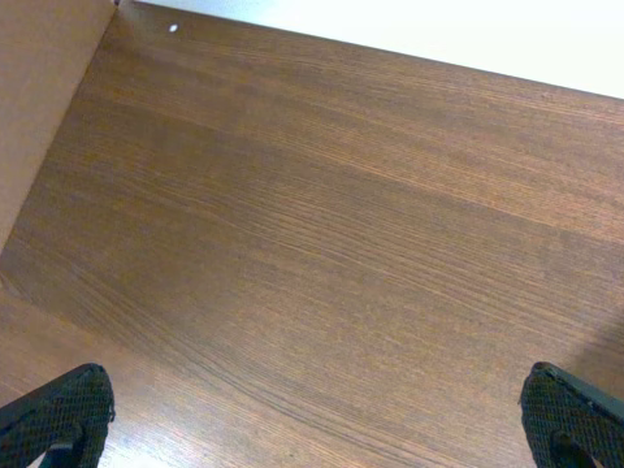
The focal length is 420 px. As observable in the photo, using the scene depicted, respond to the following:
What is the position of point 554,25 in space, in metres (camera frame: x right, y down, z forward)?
(0.253, -0.218, 0.431)

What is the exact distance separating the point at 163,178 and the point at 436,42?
0.358 metres

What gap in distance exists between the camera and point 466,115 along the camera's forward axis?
452 millimetres

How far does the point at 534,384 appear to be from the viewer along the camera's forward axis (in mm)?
90

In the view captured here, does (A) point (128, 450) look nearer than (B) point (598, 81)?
No

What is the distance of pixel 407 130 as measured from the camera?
46.3 centimetres

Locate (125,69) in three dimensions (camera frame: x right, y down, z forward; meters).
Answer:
(-0.251, -0.221, 0.571)

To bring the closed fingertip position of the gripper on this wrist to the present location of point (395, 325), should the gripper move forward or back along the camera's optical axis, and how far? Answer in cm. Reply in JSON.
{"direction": "forward", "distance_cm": 32.8}

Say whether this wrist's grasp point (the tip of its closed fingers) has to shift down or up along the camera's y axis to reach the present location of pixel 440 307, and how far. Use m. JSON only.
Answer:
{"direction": "down", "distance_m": 0.039}

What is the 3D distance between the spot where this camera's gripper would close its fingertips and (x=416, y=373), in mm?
345

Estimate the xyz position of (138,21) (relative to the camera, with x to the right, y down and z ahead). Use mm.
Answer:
(-239, -293, 584)

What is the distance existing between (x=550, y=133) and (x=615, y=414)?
0.433 m

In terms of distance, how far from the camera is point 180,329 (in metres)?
0.475

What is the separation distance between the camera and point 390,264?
1.434ft

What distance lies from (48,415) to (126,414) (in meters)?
0.456

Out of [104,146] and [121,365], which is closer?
[121,365]

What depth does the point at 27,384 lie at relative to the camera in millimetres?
505

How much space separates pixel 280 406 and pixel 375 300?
145 millimetres

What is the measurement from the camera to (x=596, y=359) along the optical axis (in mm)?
377

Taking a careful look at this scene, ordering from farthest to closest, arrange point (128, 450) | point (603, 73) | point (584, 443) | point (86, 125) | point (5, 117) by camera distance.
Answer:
point (86, 125) → point (5, 117) → point (128, 450) → point (603, 73) → point (584, 443)

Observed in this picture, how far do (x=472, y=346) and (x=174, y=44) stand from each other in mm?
517

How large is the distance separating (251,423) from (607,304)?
36.6 centimetres

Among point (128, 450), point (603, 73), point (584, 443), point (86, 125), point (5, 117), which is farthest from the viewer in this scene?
point (86, 125)

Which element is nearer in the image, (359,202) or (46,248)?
(359,202)

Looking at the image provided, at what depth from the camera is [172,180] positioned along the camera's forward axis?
51.8 cm

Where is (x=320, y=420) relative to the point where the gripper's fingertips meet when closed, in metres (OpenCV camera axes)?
(0.007, 0.152, 0.325)

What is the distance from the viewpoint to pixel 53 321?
514mm
